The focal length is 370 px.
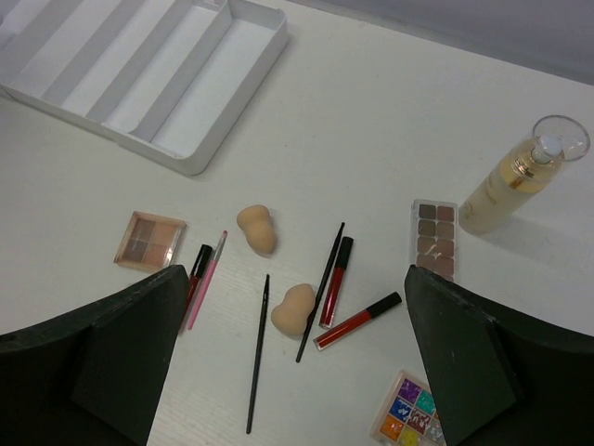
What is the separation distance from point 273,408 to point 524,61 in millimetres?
568

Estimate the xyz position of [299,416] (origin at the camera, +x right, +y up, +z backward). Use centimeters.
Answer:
(0.6, -19.3, -35.9)

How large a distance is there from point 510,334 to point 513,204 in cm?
30.6

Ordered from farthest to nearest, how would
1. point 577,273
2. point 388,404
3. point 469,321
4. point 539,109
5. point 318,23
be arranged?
point 318,23 → point 539,109 → point 577,273 → point 388,404 → point 469,321

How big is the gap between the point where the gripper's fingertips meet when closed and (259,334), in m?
0.261

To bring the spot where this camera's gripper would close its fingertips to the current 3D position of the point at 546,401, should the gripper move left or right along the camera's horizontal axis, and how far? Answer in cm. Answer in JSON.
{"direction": "right", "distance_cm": 4.5}

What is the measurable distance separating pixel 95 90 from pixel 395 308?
19.82 inches

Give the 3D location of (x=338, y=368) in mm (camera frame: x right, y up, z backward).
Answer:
(46, -150, -373)

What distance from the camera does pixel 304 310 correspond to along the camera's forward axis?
370 mm

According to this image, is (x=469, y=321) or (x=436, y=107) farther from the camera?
(x=436, y=107)

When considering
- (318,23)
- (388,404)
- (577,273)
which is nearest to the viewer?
(388,404)

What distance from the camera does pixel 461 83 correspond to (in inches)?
19.27

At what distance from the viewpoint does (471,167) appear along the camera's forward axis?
444 millimetres

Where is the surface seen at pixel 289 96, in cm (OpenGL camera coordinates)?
(-0.6, 17.2, -50.1)

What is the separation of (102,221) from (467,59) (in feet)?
1.746

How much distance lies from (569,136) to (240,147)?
0.346 meters

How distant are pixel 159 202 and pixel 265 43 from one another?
280mm

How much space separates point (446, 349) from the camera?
0.107m

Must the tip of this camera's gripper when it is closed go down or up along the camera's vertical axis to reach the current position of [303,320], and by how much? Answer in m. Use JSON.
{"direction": "down", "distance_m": 0.078}

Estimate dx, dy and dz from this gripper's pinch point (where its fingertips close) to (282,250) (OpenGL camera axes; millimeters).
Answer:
(-13, -12, -274)

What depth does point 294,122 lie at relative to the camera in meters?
0.485

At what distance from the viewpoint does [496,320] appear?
86mm

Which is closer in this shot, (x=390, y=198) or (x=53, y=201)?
(x=390, y=198)

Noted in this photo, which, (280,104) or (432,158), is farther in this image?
(280,104)

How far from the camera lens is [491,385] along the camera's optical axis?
0.083 metres

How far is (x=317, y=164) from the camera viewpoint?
0.460 metres

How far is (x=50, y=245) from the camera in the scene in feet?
1.457
